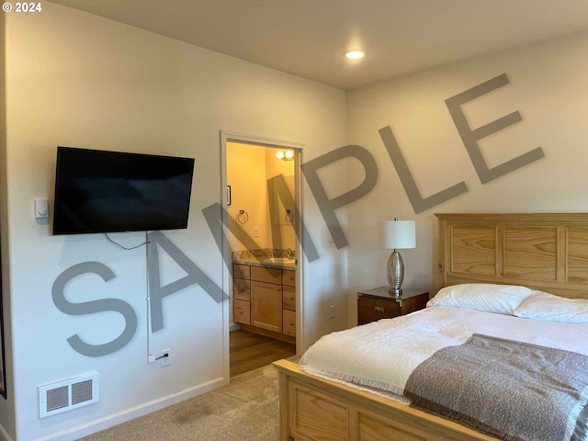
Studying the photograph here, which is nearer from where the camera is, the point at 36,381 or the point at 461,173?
the point at 36,381

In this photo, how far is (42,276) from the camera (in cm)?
258

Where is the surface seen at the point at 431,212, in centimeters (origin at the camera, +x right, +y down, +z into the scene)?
(130, -7, 404)

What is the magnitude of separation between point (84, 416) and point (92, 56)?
233 centimetres

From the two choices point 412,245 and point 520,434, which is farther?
point 412,245

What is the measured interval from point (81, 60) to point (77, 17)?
260mm

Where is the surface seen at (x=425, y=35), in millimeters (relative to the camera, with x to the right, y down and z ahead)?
(974, -1368, 3160)

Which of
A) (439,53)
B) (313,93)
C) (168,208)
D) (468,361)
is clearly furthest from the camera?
(313,93)

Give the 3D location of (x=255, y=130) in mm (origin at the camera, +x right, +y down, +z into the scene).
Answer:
(-334, -785, 3746)

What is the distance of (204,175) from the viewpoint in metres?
3.38

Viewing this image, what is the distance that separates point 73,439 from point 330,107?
3593mm

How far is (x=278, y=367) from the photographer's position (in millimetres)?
2492

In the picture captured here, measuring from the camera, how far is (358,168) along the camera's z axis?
15.0 ft

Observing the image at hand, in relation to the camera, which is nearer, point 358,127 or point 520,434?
point 520,434

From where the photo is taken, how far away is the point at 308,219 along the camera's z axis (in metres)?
4.28

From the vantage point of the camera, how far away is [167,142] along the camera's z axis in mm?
3145

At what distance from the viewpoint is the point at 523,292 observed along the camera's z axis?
3156mm

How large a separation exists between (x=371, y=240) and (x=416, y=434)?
2710 millimetres

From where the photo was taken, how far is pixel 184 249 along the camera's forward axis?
10.7 feet

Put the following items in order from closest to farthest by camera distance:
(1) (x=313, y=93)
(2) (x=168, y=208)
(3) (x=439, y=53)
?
1. (2) (x=168, y=208)
2. (3) (x=439, y=53)
3. (1) (x=313, y=93)

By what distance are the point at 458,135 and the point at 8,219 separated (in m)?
3.49

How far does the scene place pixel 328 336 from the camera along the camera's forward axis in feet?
8.11

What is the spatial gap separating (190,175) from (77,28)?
45.3 inches
